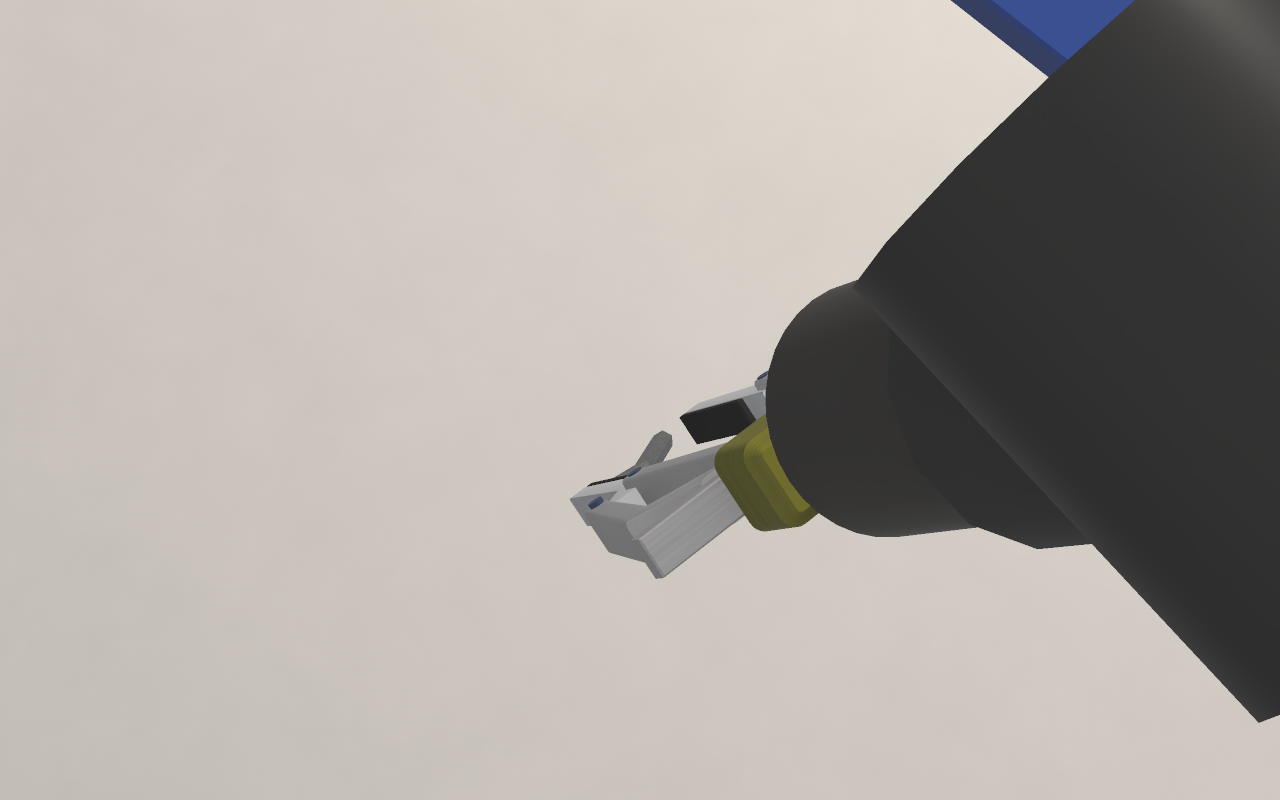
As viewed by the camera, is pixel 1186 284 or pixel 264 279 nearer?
pixel 1186 284

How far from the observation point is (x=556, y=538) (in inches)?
62.28

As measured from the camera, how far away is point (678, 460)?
59.9 centimetres

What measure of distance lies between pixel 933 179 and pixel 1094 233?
126.9cm

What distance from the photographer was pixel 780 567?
62.15 inches

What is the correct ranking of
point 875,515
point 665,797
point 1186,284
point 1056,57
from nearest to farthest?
point 1186,284 < point 875,515 < point 1056,57 < point 665,797

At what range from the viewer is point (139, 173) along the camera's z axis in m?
1.624

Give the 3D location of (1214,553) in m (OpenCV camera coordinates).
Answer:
(0.100, 0.027, 0.378)

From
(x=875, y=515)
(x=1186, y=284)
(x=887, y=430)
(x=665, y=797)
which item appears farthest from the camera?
(x=665, y=797)

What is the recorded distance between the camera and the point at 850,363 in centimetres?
49.1

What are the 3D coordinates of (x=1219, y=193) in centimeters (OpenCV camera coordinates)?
(9.7, -3.5, 36.5)

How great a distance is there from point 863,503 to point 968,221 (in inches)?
5.60

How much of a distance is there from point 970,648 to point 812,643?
11.4cm

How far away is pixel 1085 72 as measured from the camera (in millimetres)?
368

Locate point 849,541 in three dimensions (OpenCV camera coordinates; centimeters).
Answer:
(15.2, 10.3, 158.2)

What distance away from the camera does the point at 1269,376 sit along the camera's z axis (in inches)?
14.33

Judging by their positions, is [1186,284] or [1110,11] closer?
[1186,284]

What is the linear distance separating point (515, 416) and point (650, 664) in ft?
0.674

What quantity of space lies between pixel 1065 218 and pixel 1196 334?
29 mm

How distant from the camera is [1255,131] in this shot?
0.367m

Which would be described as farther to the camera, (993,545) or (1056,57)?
(993,545)

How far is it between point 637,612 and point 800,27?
456 mm

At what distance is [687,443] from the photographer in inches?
62.71
